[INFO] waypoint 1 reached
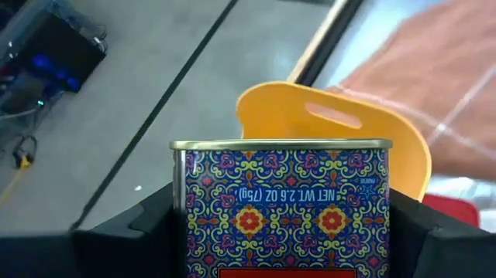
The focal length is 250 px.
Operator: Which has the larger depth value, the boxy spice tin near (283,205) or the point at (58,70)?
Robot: the point at (58,70)
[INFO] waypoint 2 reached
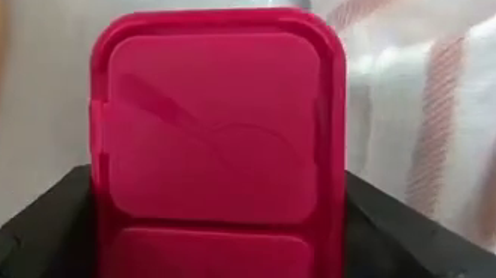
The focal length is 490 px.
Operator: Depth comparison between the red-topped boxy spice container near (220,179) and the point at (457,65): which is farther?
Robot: the point at (457,65)
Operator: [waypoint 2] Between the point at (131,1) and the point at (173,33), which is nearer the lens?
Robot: the point at (173,33)
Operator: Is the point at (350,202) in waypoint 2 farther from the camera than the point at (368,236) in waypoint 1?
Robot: yes
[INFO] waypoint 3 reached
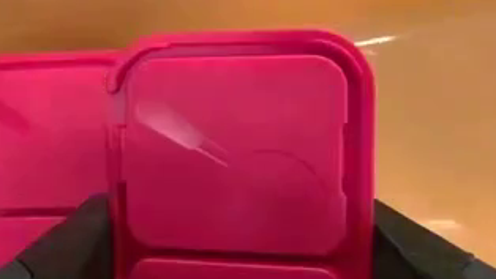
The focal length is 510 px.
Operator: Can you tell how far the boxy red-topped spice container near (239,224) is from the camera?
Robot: 0.09 m
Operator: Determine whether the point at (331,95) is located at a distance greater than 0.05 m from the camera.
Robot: yes
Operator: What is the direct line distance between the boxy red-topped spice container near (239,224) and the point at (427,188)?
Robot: 0.14 m
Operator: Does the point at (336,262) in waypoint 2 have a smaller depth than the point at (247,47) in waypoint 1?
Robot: yes
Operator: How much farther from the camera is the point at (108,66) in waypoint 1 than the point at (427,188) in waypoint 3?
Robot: 2.21 m
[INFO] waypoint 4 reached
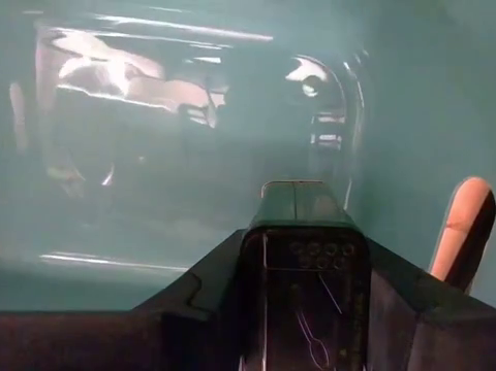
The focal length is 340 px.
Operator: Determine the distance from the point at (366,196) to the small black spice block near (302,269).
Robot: 0.12 m
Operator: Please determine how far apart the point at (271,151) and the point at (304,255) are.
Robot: 0.11 m
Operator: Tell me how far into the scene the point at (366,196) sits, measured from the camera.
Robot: 0.19 m
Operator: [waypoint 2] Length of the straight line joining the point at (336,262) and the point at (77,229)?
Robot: 0.05 m
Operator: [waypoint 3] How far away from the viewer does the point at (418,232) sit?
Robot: 0.09 m
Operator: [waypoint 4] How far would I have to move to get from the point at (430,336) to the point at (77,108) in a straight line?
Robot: 0.19 m
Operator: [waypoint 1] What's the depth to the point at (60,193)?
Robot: 1.94 m
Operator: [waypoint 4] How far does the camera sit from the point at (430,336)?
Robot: 0.05 m
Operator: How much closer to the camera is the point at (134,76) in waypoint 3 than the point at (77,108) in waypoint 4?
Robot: 0.10 m
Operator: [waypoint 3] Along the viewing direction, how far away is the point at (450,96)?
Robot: 0.21 m
